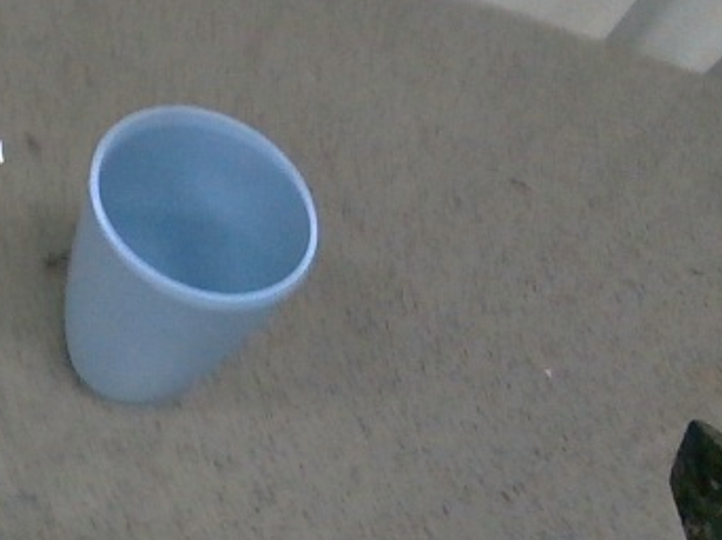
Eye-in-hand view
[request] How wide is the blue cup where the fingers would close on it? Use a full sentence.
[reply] From the image, the width of the blue cup is estimated at 7.2 centimeters.
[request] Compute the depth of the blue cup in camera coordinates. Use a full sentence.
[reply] The depth of the blue cup is 33.5 centimeters.
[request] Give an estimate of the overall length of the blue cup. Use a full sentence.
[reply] In the real world, the longest dimension of the blue cup is about 10.7 centimeters.
